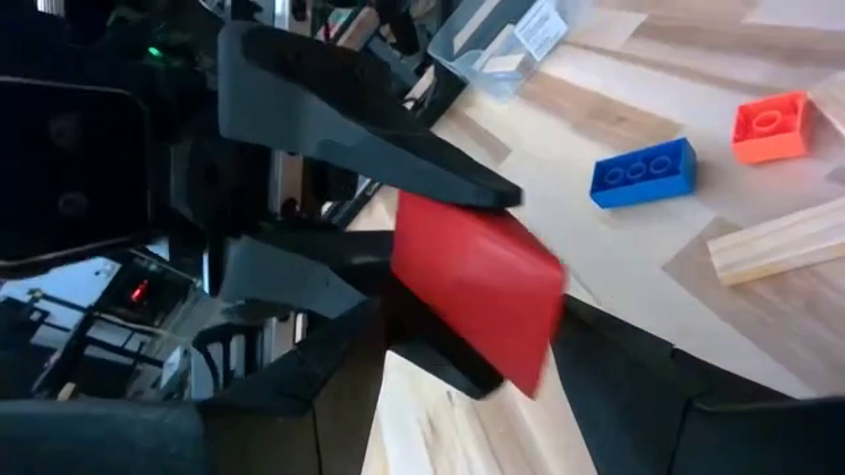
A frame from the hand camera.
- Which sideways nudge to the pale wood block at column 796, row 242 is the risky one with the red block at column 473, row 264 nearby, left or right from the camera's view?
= left
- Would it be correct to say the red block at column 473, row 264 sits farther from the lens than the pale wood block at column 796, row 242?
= no
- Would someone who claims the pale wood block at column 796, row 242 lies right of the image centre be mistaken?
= no
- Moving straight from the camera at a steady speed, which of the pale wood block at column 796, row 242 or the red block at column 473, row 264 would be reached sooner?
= the red block
